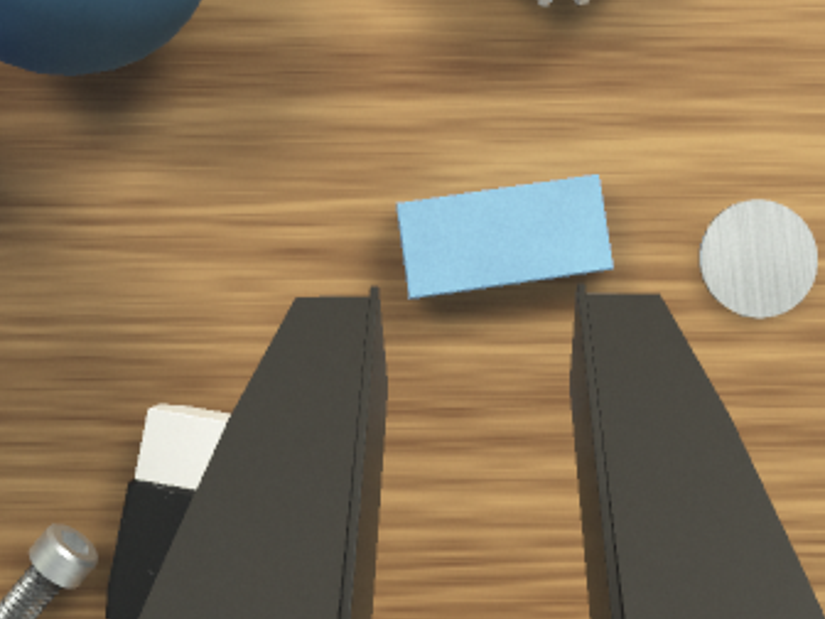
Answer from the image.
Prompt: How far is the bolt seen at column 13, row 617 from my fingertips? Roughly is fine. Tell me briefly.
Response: Approximately 0.15 metres.

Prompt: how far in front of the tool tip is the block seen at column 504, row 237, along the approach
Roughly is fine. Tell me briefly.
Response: About 0.08 metres along the axis.

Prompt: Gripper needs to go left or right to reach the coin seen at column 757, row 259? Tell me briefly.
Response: Hmm, right.

